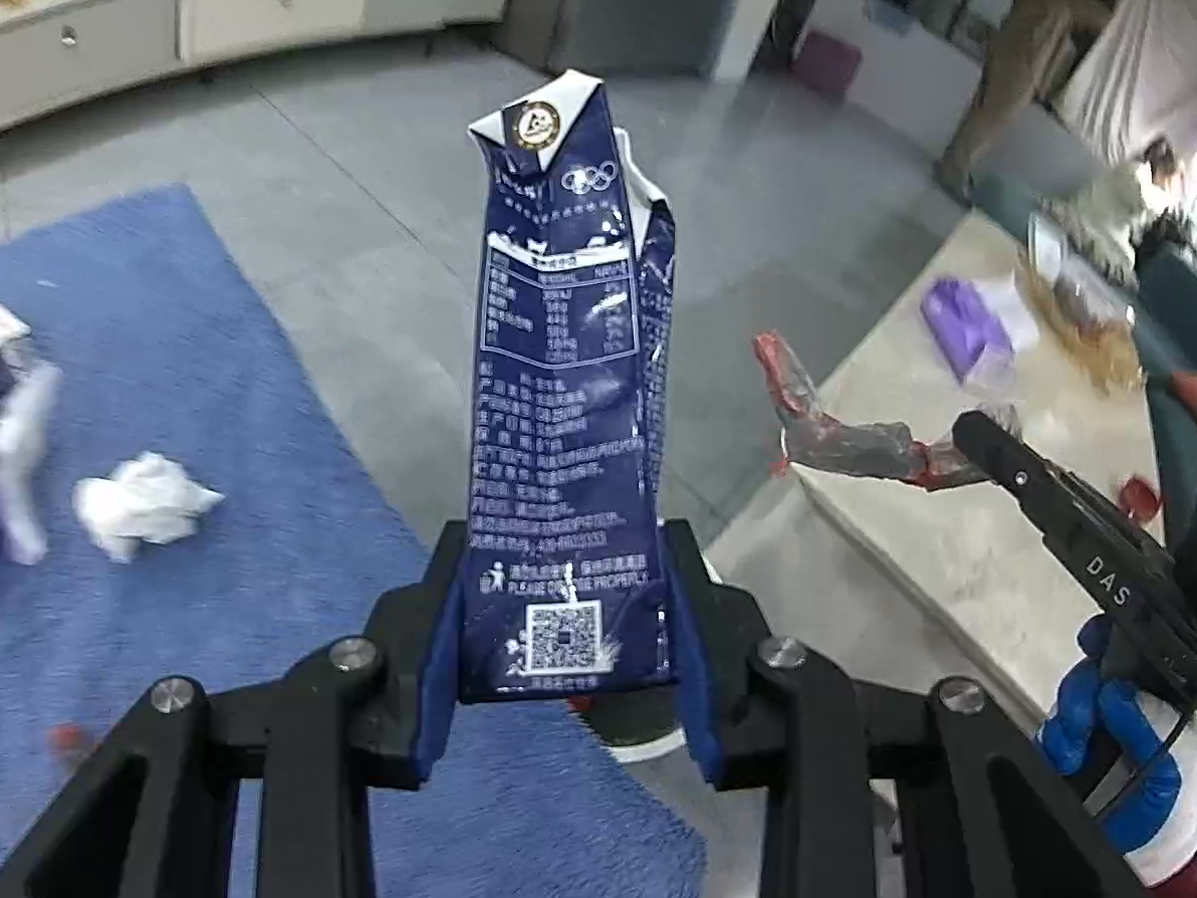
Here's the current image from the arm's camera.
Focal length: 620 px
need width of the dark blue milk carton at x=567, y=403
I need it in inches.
Around 1.5 in, I'd say.
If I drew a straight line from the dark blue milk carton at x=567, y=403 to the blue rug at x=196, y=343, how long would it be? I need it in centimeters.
About 31.1 cm.
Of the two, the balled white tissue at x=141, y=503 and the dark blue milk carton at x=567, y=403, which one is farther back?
Farther: the balled white tissue
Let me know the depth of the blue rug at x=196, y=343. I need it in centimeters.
32.8 cm from the camera.
